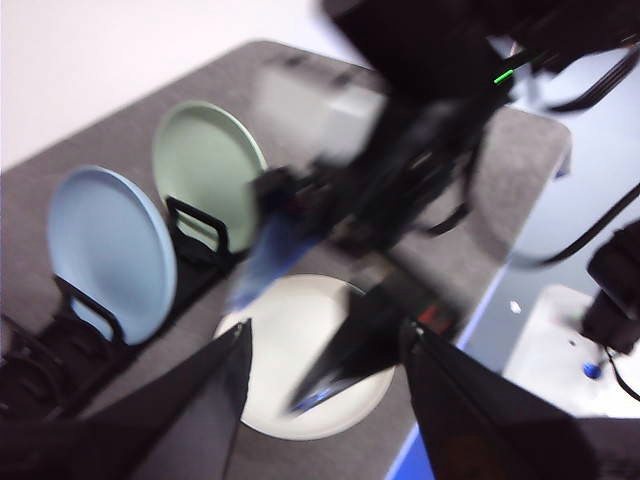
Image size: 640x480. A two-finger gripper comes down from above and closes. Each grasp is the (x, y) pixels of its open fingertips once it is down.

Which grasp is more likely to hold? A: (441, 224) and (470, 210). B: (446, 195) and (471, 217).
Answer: A

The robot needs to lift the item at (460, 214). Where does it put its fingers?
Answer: [[450, 209], [460, 229]]

